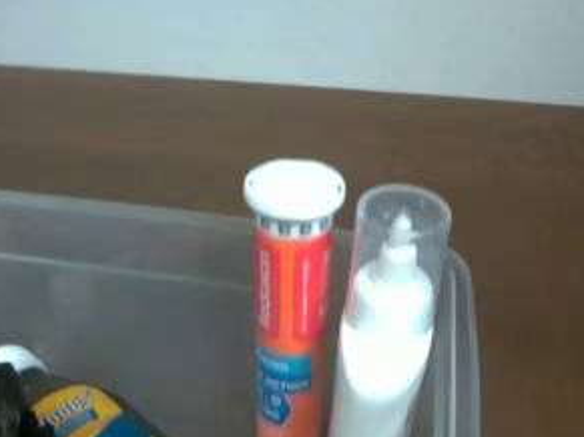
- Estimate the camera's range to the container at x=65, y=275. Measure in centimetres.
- About 30.0 centimetres.
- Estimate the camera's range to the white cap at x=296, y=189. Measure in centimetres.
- About 21.9 centimetres.
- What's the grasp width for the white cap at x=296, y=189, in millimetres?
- About 33 millimetres.
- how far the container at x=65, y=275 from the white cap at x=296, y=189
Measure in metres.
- About 0.145 metres.
